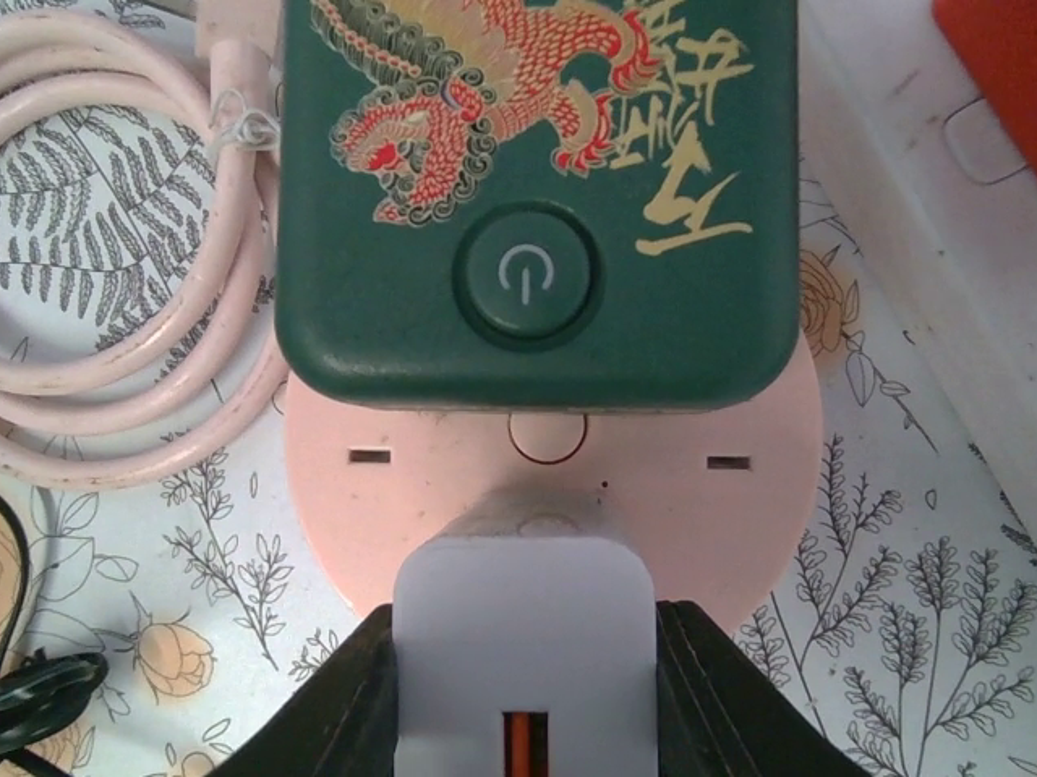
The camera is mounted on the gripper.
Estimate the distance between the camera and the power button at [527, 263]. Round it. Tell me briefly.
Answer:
Estimated at 7 centimeters.
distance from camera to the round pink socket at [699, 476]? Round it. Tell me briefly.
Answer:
13 centimeters, roughly.
